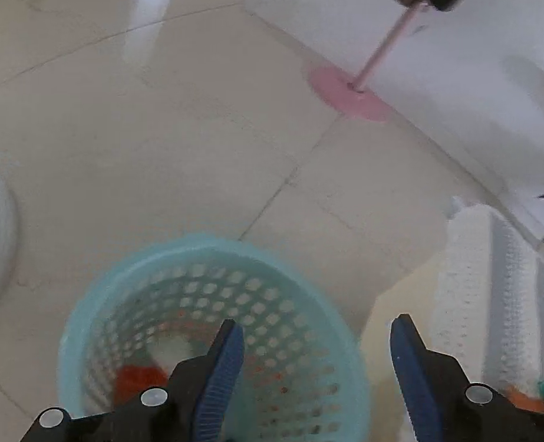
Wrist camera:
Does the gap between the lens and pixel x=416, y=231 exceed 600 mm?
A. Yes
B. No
A
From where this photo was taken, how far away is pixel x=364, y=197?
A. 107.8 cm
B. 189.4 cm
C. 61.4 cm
A
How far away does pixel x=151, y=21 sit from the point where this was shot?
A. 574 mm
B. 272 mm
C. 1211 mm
C
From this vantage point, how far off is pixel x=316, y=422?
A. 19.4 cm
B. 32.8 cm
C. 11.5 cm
B
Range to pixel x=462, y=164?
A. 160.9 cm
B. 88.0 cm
A
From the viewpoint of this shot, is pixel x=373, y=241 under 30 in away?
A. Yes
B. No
B
